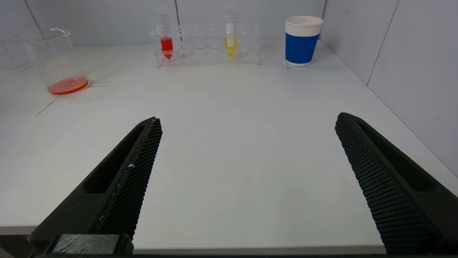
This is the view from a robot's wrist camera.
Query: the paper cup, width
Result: 0.062 m
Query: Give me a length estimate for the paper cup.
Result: 0.110 m
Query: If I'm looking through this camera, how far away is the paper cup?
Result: 0.456 m
